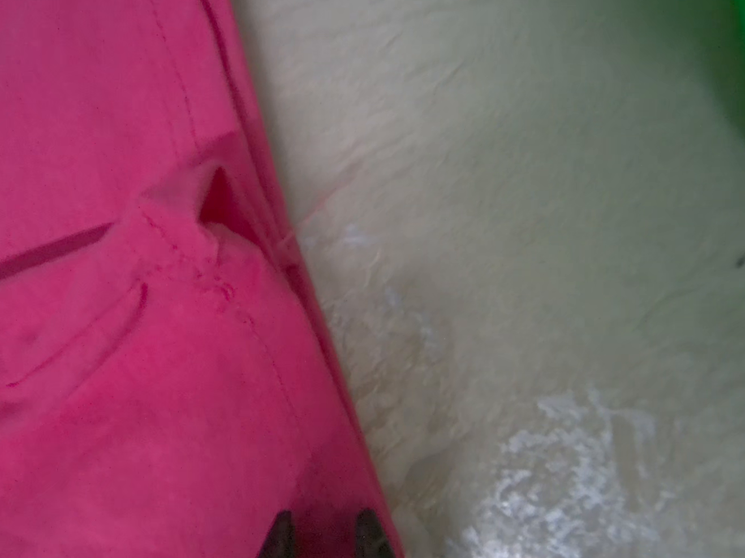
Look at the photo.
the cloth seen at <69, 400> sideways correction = Left: 6.9 centimetres.
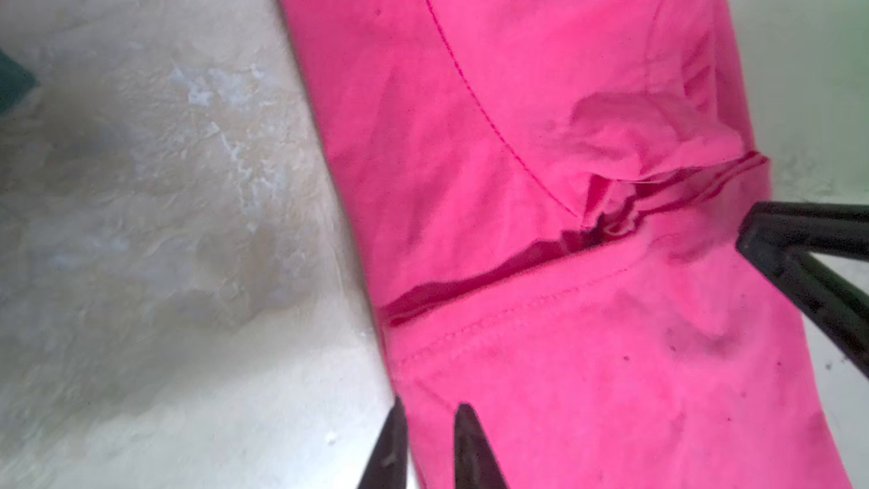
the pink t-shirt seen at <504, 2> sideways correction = Right: 2.9 centimetres.
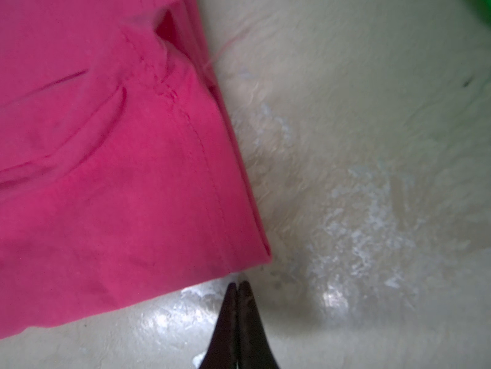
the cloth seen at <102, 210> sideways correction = Left: 6.4 centimetres.
